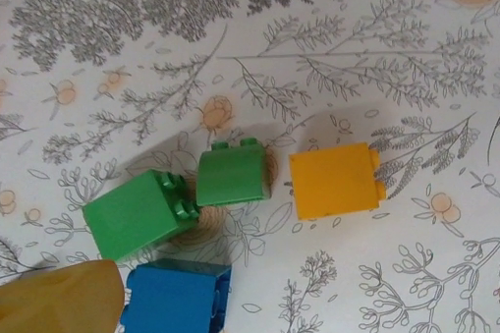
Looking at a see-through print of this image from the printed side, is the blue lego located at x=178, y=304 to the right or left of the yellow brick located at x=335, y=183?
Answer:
left
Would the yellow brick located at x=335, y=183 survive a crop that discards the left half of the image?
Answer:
yes
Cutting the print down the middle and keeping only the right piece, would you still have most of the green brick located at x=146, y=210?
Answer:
no
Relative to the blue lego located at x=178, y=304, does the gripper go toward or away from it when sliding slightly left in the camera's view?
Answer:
toward
